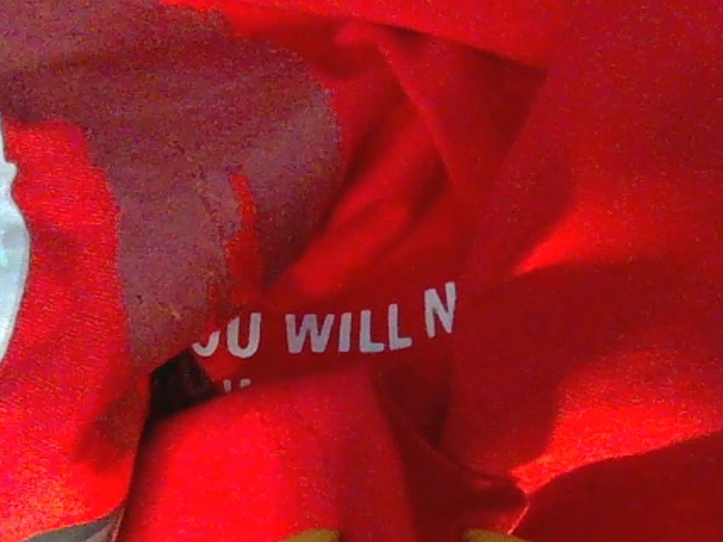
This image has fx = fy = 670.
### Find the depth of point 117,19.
It's about 12.3 centimeters away.

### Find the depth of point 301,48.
It's about 11.7 centimeters away.

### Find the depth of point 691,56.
It's about 8.4 centimeters away.

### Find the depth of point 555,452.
It's about 8.8 centimeters away.

